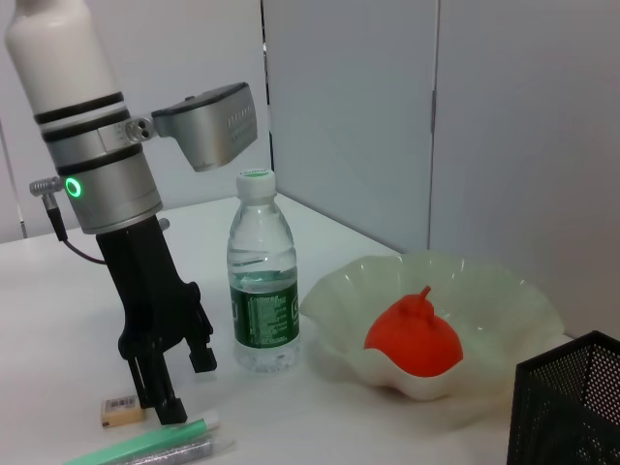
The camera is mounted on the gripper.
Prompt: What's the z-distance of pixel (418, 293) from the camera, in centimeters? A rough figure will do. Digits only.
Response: 60

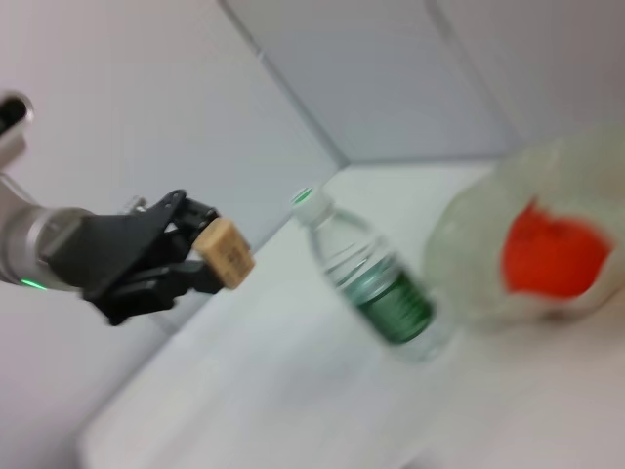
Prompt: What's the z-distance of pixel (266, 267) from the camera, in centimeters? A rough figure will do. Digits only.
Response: 89

